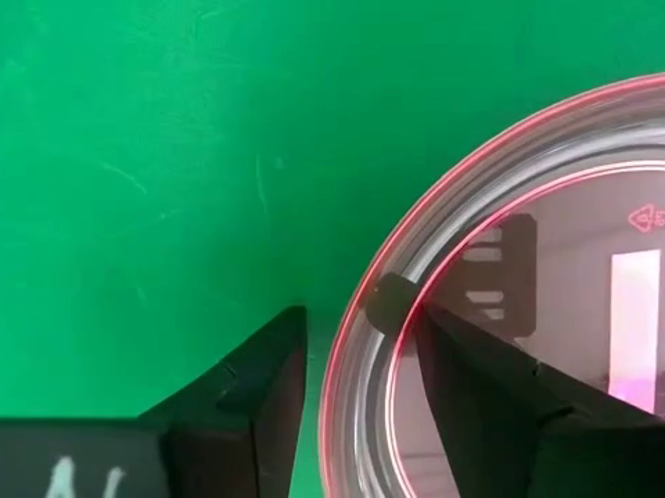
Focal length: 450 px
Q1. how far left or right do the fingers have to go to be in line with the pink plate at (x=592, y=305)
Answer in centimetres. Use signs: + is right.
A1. 6.1

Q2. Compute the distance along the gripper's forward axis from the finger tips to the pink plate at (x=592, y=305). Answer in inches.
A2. 0.3

